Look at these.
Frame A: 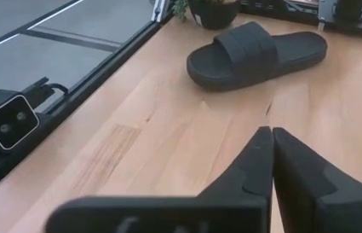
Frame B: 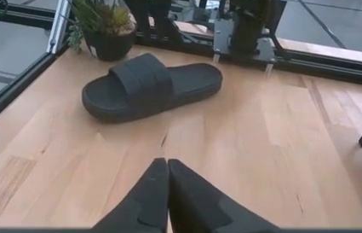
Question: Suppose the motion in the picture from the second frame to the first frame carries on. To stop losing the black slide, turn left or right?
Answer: Right.

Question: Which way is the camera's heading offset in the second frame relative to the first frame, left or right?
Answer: Right.

